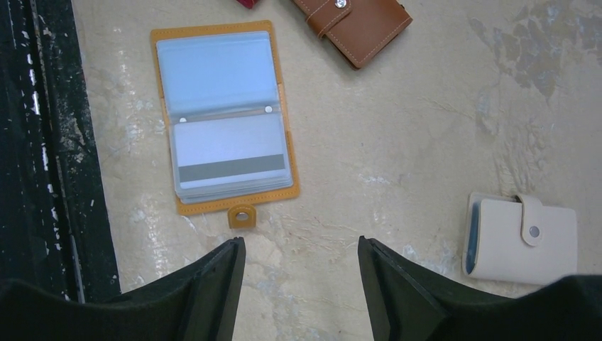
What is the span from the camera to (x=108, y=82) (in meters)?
0.257

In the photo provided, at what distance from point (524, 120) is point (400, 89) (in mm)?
137

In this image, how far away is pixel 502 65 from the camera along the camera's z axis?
0.312m

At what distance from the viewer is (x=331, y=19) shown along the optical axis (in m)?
0.264

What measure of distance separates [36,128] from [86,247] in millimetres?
105

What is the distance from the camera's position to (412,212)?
11.33 inches

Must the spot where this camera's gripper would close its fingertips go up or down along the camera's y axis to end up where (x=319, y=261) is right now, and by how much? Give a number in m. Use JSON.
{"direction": "down", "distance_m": 0.042}

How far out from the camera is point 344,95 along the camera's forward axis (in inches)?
11.24

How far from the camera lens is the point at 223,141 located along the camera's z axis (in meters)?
0.255

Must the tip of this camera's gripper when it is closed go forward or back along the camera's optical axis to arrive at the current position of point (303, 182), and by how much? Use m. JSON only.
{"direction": "forward", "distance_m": 0.129}

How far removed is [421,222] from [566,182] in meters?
0.167

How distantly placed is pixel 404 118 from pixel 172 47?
21.6cm

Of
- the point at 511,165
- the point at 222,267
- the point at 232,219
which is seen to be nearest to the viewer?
the point at 222,267

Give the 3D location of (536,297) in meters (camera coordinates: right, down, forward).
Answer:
(0.030, 0.016, 0.039)

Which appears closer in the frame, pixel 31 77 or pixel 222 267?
pixel 222 267

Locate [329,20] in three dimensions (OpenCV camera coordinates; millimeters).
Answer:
(20, -132, 264)

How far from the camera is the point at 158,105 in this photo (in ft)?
0.858

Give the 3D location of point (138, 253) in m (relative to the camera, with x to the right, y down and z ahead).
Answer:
(-0.138, 0.066, 0.252)

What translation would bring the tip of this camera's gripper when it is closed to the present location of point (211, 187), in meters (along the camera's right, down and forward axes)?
(-0.075, -0.025, 0.104)

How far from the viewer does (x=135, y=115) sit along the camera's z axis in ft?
0.848

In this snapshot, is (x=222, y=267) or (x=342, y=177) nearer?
(x=222, y=267)

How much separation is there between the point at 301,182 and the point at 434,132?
0.139 meters

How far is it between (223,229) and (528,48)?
0.356m

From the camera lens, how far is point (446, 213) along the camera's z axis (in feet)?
0.960

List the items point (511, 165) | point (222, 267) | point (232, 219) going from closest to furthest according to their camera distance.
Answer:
1. point (222, 267)
2. point (232, 219)
3. point (511, 165)

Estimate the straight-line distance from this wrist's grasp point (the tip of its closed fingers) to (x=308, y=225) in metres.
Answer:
0.127

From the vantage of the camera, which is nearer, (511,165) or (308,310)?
(308,310)
